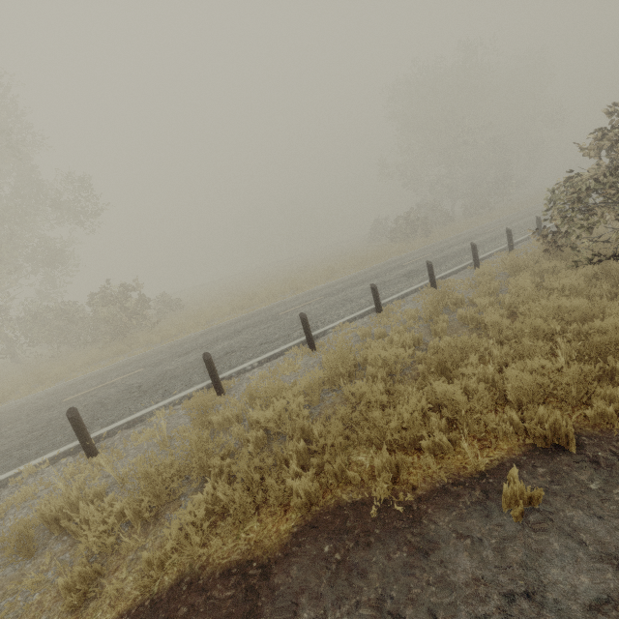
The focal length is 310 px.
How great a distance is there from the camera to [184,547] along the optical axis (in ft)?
11.2

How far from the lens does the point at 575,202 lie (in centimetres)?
760

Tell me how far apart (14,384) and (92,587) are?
15.5 metres

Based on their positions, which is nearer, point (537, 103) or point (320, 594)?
point (320, 594)

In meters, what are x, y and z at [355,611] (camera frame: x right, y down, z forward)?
(0.39, 2.56, 2.62)

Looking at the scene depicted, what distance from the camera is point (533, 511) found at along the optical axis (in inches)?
118

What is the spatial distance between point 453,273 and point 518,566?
35.2 ft

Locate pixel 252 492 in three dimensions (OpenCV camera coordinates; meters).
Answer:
(-0.76, 2.45, 4.14)

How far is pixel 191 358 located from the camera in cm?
984

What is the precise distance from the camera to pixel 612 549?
255 cm

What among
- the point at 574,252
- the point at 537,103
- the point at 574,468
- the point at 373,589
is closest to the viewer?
the point at 373,589

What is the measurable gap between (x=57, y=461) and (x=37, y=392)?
27.9 feet

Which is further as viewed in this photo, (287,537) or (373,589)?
(287,537)

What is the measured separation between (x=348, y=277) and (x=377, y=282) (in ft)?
14.2

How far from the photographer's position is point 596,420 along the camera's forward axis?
3732mm

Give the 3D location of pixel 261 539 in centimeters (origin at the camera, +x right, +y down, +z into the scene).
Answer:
(-54, 259, 348)

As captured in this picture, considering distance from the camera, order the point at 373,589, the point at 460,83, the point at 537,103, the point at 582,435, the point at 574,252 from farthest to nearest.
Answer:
the point at 537,103 > the point at 460,83 > the point at 574,252 > the point at 582,435 > the point at 373,589

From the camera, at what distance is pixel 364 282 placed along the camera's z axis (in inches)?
556

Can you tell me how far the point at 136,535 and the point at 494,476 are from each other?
4.34 m

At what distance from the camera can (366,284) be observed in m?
13.6

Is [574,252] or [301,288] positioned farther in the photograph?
[301,288]

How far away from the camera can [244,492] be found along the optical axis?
3.88 m
